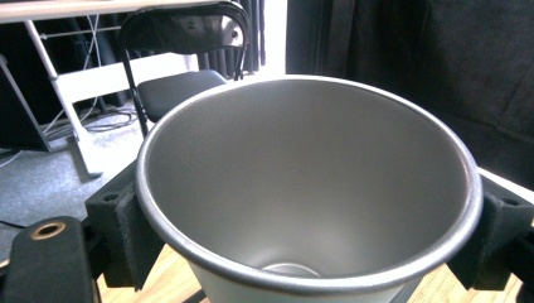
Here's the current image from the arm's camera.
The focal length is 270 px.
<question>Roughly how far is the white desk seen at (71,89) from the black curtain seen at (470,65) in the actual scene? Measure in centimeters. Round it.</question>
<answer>182</answer>
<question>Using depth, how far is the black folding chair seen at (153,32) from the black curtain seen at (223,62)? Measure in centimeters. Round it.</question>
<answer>133</answer>
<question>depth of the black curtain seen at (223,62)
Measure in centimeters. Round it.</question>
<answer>212</answer>
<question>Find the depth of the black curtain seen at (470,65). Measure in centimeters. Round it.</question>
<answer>102</answer>
